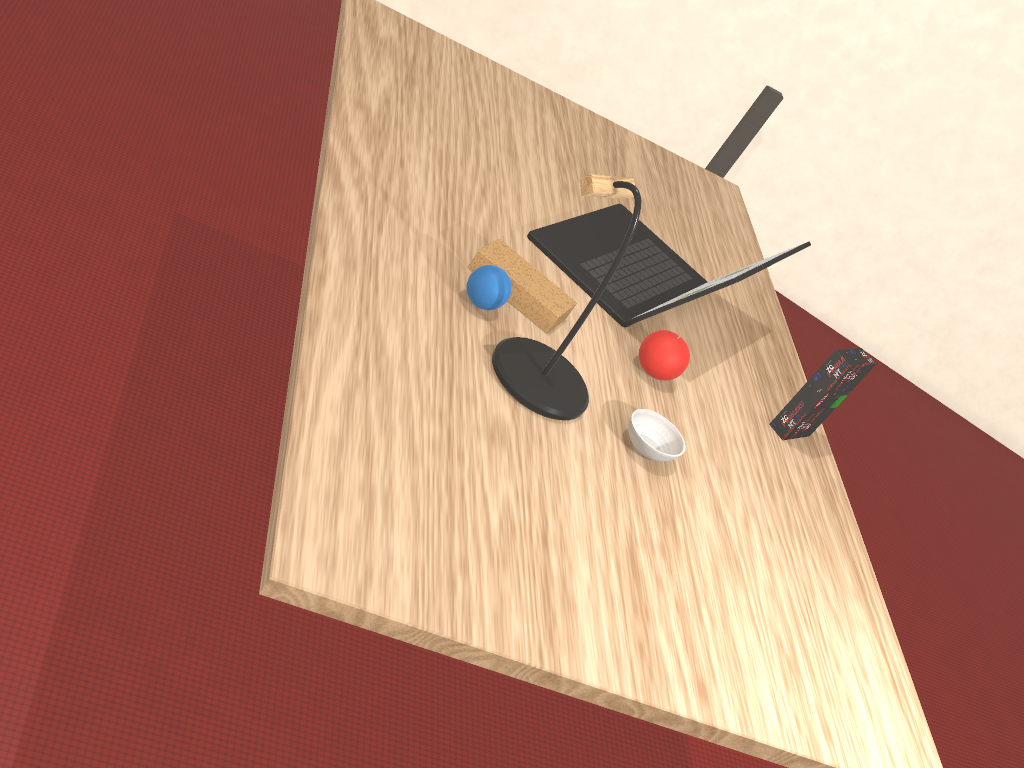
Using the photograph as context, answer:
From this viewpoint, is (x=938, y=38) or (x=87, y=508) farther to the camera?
(x=938, y=38)

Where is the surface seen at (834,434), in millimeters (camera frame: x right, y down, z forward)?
(1036, 162, 4193)

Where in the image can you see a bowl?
(655, 436)

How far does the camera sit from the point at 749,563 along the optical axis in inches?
71.68

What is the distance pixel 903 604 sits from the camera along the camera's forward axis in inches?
144.00

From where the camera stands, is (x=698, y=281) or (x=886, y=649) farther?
(x=698, y=281)

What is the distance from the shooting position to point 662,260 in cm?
235.5

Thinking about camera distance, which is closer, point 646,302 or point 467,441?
point 467,441

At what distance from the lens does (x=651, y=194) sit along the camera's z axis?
8.470ft

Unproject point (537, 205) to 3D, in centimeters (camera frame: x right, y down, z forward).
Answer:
(4.5, -31.2, 228.3)

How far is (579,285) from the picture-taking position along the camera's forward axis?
214.4 centimetres

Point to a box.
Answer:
(527, 286)

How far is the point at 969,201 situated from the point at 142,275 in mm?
2851

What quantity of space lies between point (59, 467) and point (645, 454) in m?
1.19

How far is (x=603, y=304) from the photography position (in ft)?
6.99

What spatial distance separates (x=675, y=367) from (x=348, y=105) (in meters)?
0.71

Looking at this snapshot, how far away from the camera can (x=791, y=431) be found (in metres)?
2.12

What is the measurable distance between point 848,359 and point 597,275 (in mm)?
431

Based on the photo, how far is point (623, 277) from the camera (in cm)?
222.8
